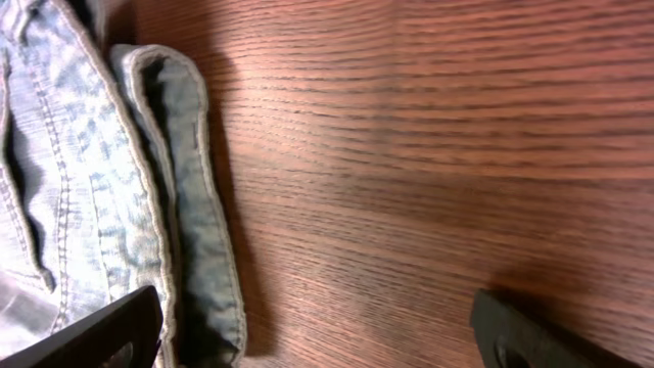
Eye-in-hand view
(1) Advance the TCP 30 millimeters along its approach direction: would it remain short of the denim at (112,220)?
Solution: yes
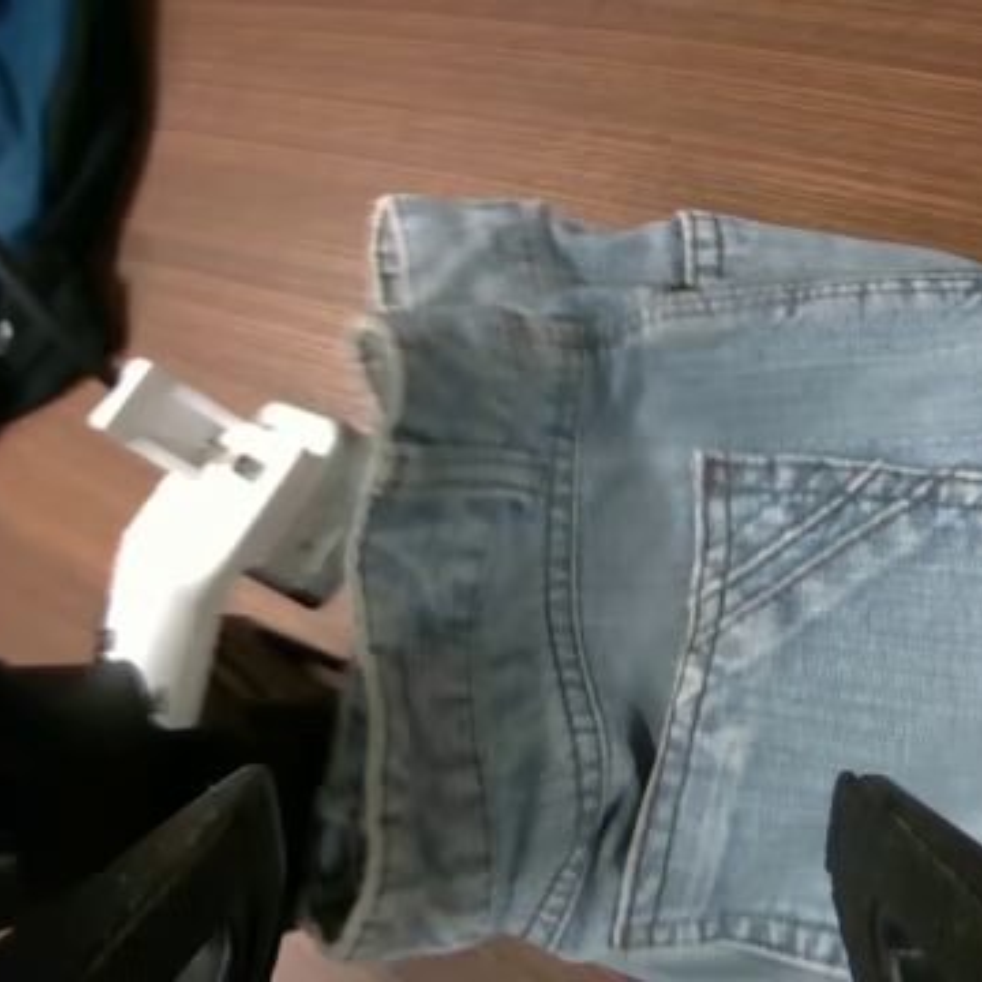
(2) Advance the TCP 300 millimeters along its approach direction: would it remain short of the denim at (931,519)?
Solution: no
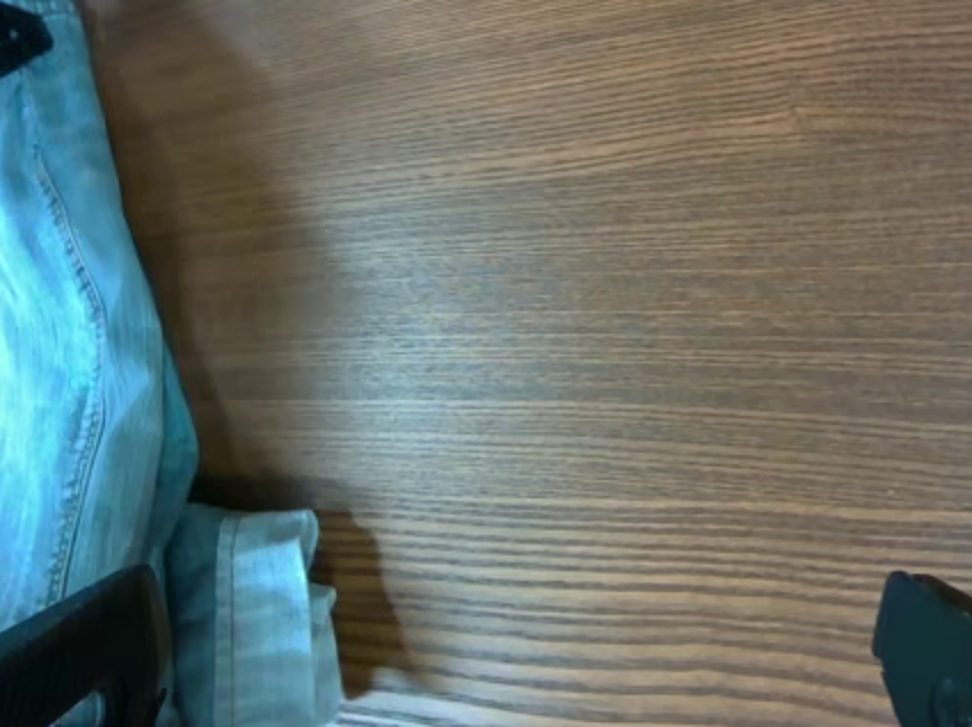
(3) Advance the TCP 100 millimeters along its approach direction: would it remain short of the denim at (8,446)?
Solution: yes
